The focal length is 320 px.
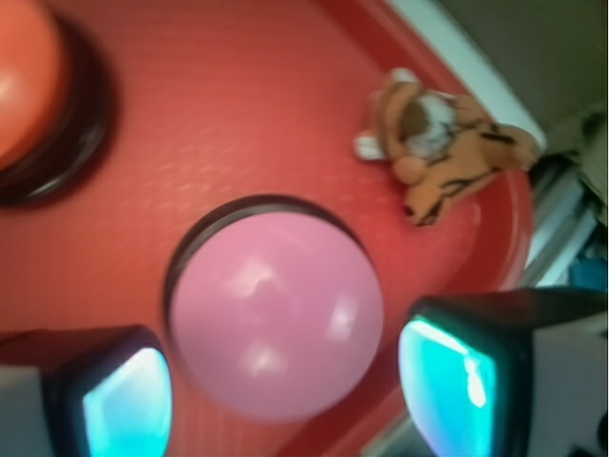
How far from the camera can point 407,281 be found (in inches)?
5.78

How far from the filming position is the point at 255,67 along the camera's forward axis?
13.7 centimetres

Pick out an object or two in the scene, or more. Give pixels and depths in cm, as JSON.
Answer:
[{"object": "pink button", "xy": [276, 314], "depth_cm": 10.2}]

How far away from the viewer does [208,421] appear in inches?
5.26

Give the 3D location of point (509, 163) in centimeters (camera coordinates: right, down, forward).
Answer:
(8.2, -2.6, 11.2)

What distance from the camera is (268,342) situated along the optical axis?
0.334ft

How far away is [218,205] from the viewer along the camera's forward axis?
0.439ft

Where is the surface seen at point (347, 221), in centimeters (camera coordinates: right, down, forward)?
(2.7, -0.5, 14.3)

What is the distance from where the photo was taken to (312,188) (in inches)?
5.53

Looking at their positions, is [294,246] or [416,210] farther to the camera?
[416,210]

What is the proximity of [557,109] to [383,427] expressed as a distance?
7.31 inches

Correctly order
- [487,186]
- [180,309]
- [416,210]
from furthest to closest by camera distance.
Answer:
[487,186], [416,210], [180,309]

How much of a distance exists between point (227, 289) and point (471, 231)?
0.401 ft

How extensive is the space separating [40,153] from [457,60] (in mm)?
197

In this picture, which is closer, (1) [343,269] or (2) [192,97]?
(1) [343,269]

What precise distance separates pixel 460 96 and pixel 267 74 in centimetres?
8.1

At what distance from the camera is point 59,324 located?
124mm

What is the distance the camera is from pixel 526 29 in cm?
13.9
